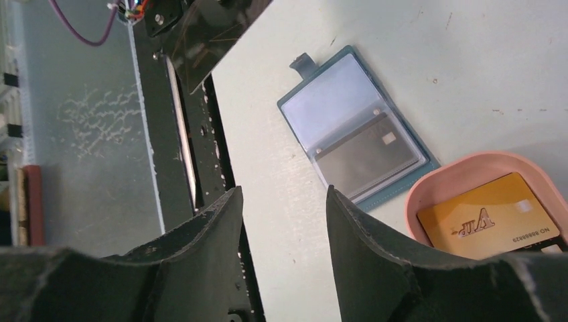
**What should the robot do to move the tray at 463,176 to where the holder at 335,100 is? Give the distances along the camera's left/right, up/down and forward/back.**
Left by 9.6 centimetres, then up by 7.5 centimetres, then forward by 6.3 centimetres.

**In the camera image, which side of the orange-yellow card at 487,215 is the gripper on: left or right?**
Left.

